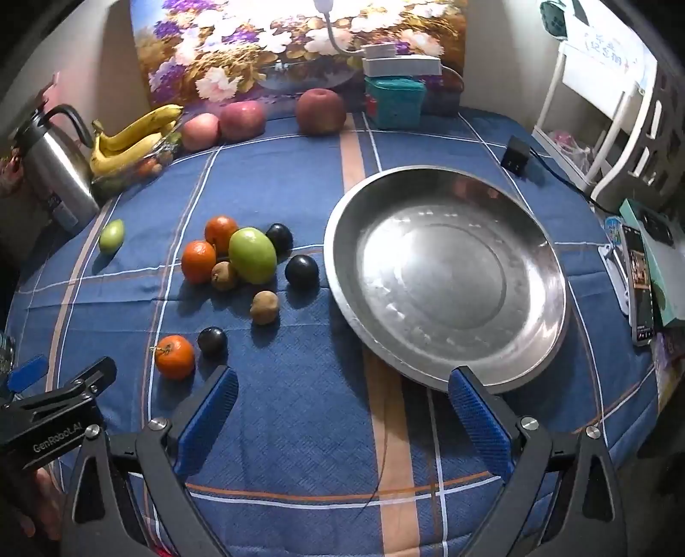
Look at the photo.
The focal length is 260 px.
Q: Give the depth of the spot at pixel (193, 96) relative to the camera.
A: 0.319 metres
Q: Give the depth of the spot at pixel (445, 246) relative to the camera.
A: 0.245 metres
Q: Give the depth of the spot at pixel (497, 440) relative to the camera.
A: 0.063 metres
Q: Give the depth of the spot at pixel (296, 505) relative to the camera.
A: 0.141 metres
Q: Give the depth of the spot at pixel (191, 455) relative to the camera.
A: 0.060 metres
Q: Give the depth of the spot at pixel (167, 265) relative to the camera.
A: 0.244 metres
